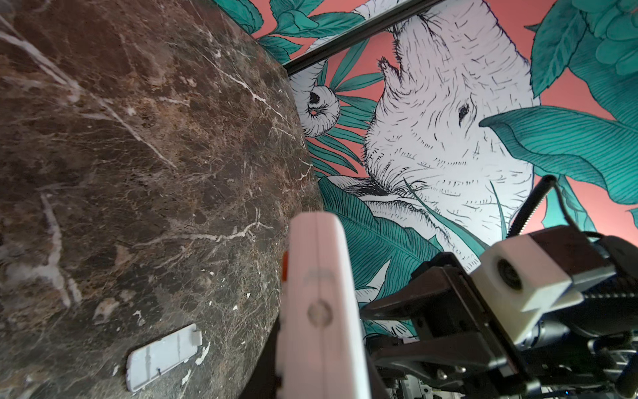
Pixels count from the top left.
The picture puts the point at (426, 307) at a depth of 20.6 centimetres.
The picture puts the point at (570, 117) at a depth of 58.8 centimetres.
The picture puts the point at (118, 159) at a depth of 19.3 centimetres.
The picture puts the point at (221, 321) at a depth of 25.2 centimetres.
